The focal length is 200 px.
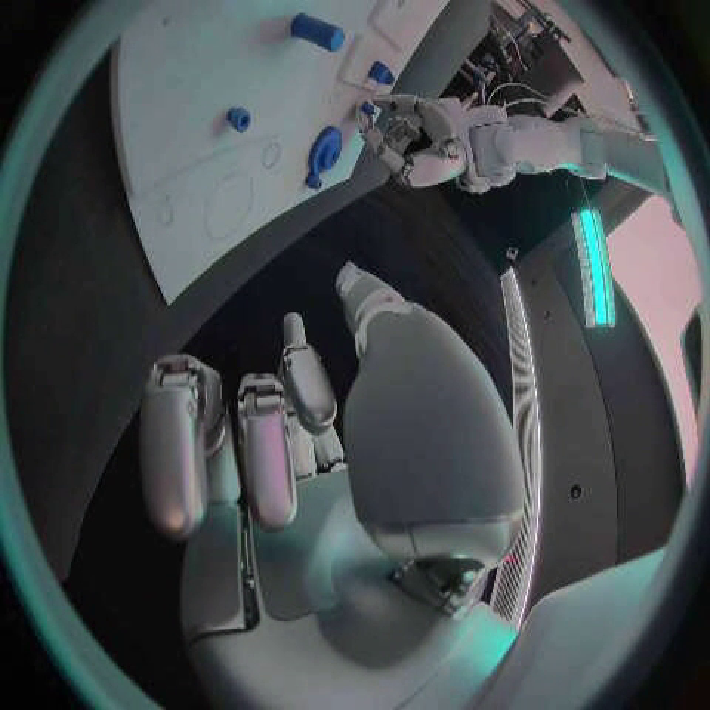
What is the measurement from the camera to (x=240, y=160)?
133 mm

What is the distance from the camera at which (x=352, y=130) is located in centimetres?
24.6

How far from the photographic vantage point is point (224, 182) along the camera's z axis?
0.135m

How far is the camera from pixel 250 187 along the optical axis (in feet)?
0.559

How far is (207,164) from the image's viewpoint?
0.351ft

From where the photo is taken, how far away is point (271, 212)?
236 millimetres

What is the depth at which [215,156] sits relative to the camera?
10.7 centimetres

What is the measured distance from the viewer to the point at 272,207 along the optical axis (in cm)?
23.2

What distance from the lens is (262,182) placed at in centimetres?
18.1

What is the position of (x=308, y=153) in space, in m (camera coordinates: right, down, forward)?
(-0.053, -0.210, 0.207)

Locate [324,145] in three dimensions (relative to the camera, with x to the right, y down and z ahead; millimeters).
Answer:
(-32, -220, 207)

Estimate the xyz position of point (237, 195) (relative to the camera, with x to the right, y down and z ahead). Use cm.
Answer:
(-11.5, -13.1, 16.2)
